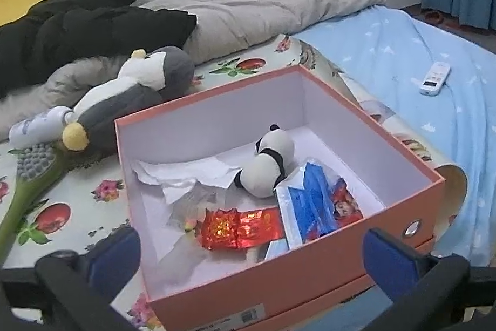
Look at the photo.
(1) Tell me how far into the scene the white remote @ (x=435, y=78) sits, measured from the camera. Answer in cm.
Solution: about 76 cm
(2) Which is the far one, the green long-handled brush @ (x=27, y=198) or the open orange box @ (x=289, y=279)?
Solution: the green long-handled brush
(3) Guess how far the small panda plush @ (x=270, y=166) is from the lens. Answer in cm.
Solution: about 55 cm
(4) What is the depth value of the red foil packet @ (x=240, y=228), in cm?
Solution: about 50 cm
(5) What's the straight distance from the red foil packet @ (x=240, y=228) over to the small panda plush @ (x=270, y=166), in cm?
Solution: about 10 cm
